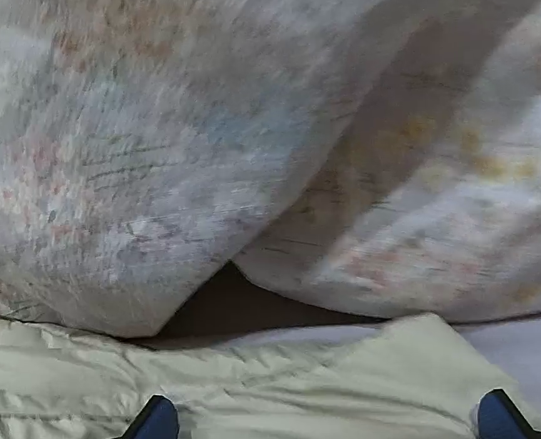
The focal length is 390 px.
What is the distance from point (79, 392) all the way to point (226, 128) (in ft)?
0.366

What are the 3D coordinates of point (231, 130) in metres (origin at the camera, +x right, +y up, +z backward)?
(-0.009, 0.020, -0.085)

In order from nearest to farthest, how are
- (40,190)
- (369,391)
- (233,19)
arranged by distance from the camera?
(233,19)
(40,190)
(369,391)

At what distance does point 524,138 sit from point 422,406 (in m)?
0.088

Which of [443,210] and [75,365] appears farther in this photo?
[75,365]

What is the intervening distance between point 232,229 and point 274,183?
0.056ft

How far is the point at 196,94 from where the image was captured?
0.079m

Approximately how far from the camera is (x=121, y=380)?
5.10 inches

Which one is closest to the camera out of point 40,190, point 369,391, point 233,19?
point 233,19

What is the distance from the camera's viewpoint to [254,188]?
0.313ft

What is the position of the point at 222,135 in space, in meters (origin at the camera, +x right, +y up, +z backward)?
(-0.011, 0.019, -0.086)

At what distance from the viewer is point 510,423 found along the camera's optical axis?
76 millimetres

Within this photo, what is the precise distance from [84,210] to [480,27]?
111mm

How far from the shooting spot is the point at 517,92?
3.24 inches

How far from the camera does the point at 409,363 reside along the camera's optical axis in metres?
0.116

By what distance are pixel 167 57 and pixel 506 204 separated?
8.7cm

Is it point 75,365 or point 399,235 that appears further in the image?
point 75,365

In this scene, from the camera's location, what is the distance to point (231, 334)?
0.148 m

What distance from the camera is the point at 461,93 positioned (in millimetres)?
87

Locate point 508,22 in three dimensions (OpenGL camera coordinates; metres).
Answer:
(0.057, 0.055, -0.077)

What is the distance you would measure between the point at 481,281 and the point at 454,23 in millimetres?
74

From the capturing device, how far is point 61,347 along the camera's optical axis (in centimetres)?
13.7
